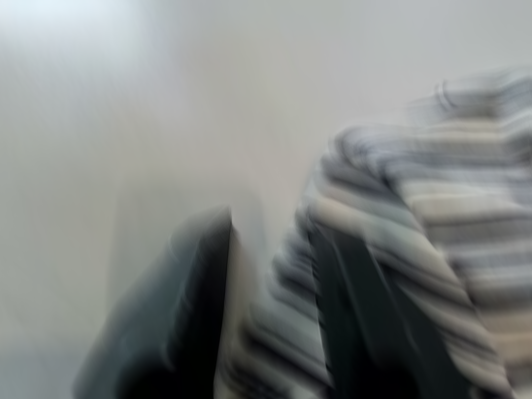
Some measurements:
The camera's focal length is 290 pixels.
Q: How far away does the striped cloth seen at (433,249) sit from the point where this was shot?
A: The depth is 0.096 meters.
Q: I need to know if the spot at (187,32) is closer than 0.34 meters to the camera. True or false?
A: true
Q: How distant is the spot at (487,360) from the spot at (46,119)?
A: Estimated: 0.169 meters.
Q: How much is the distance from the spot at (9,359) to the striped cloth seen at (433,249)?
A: ~0.131 meters
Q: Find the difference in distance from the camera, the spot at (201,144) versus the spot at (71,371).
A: Roughly 0.034 meters.
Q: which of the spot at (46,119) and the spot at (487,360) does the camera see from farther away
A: Probably the spot at (46,119).
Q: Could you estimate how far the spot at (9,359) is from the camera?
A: Roughly 0.083 meters from the viewpoint.
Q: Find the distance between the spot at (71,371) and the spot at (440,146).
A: Close to 0.150 meters.
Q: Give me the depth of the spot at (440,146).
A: 0.120 meters or so.
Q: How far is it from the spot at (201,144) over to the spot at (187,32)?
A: It comes to 0.062 meters.
